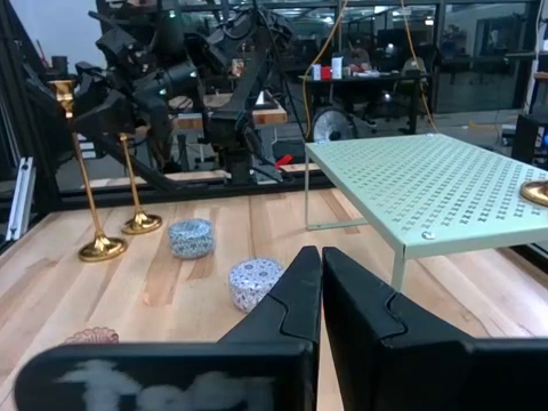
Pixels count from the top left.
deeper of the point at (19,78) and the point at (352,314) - the point at (19,78)
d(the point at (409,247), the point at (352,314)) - 8 inches
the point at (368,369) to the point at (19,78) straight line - 30 inches
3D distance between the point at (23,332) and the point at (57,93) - 11 inches
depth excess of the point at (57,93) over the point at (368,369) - 16 inches
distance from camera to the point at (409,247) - 10 inches
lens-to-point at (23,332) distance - 16 inches
